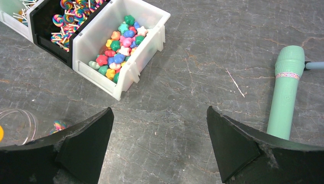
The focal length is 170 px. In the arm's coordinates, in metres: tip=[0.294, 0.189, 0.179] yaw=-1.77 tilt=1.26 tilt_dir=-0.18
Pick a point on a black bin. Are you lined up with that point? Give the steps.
Black bin: pixel (42, 25)
Where the gripper would land if lowered straight down: (164, 135)
Offset right in the picture ≈ -0.254 m
Offset up in the picture ≈ 0.219 m
Picture right, in the arm's axes = (cos(yaw), sin(yaw)) = (cos(-1.77), sin(-1.77)) = (-0.198, -0.980)
Picture up, in the arm's axes = (-sin(yaw), cos(yaw)) = (0.980, -0.198)
Move = offset right · picture right + offset up · picture up = -0.254 · (-0.198, -0.980) + 0.219 · (0.980, -0.198) = (0.265, 0.206) m
New position = tip + move = (0.294, 0.189) + (0.265, 0.206) = (0.559, 0.395) m
Length of the move = √(0.265² + 0.206²) = 0.336 m
Lined up (within 0.02 m)? 0.336 ≥ 0.02, so no
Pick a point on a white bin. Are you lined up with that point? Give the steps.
White bin: pixel (147, 57)
Where the gripper would land if lowered straight down: (164, 135)
Offset right in the picture ≈ -0.034 m
Offset up in the picture ≈ 0.152 m
Picture right, in the arm's axes = (cos(yaw), sin(yaw)) = (cos(-1.77), sin(-1.77)) = (-0.198, -0.980)
Picture up, in the arm's axes = (-sin(yaw), cos(yaw)) = (0.980, -0.198)
Move = offset right · picture right + offset up · picture up = -0.034 · (-0.198, -0.980) + 0.152 · (0.980, -0.198) = (0.156, 0.003) m
New position = tip + move = (0.294, 0.189) + (0.156, 0.003) = (0.450, 0.192) m
Length of the move = √(0.156² + 0.003²) = 0.156 m
Lined up (within 0.02 m)? 0.156 ≥ 0.02, so no
